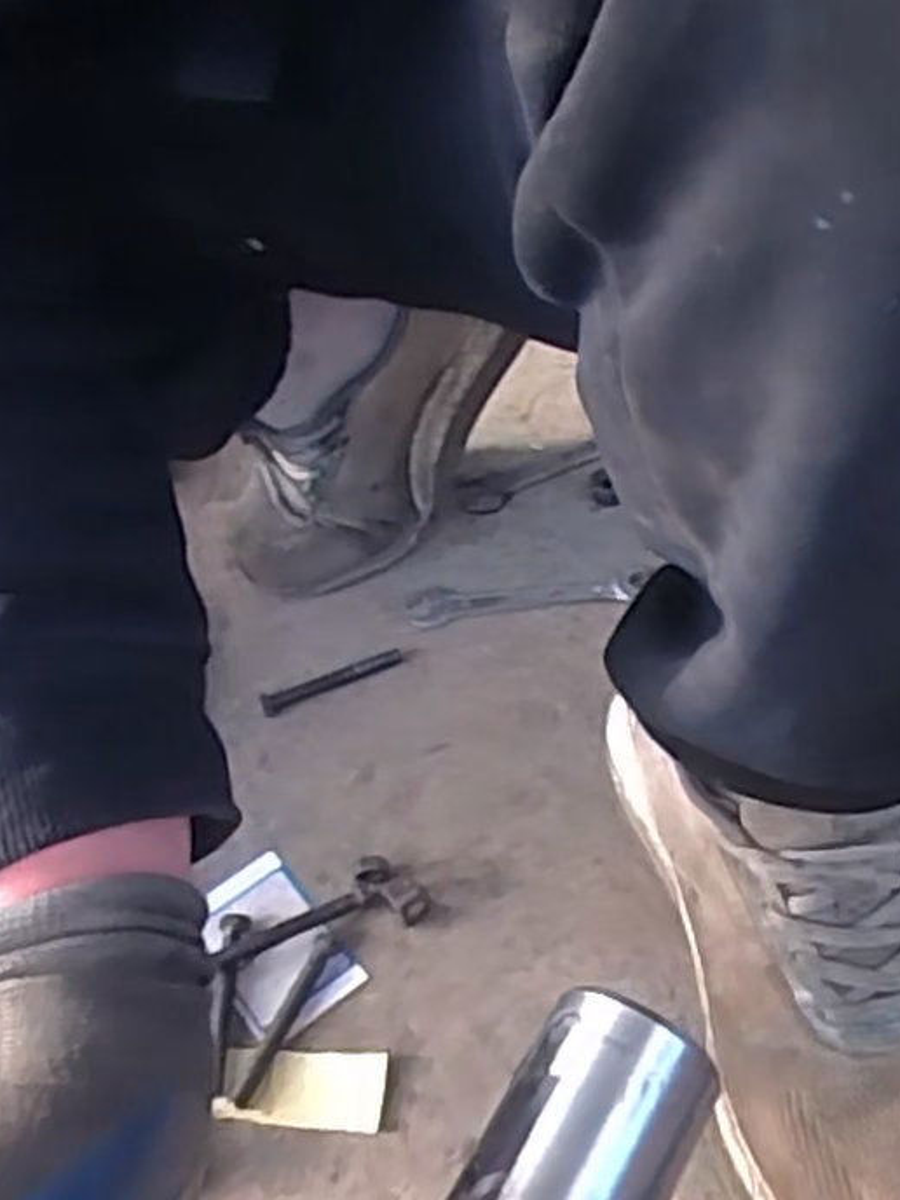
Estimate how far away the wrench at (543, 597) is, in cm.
71.6
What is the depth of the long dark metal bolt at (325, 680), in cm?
68.5
